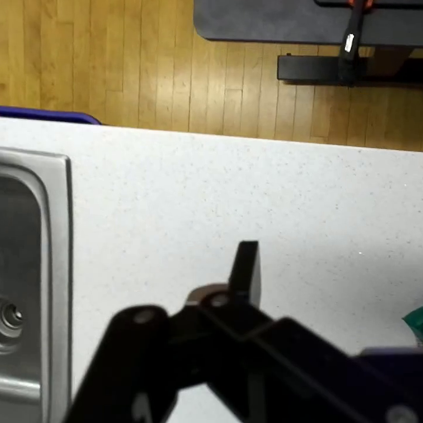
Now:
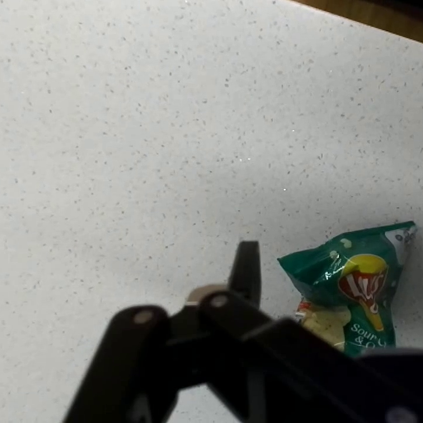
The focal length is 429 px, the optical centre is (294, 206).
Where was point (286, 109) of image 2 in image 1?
[379, 214]
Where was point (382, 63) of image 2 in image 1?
out of view
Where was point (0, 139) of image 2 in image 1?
[189, 272]
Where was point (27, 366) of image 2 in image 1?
out of view
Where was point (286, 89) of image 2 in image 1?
[377, 202]
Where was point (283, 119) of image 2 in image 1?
[379, 221]
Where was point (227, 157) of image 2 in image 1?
[344, 254]
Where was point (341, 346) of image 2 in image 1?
out of view
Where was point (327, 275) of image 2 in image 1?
out of view
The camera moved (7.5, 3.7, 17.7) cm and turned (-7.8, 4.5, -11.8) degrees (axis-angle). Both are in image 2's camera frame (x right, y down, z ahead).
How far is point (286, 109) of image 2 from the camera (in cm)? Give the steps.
In image 1: (379, 214)
Lens distortion: small
Without the rotation = (379, 214) rotated by (7.8, -4.5, 11.8) degrees = (347, 170)
Disparity in x = 347 - 286 = 61 px
Pixels from centre = 347 - 294 = 53 px
Depth = (focal length · move right - pixels from centre · move ahead) / disparity = (429 · 7.5 - 53 · 17.7) / 61 = (3217.5 - 938.1) / 61 = 2279.4 / 61 = 37.4 cm
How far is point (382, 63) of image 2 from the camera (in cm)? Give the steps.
In image 1: out of view, so can't triangulate
Depth by eye ≈ 34.9 cm
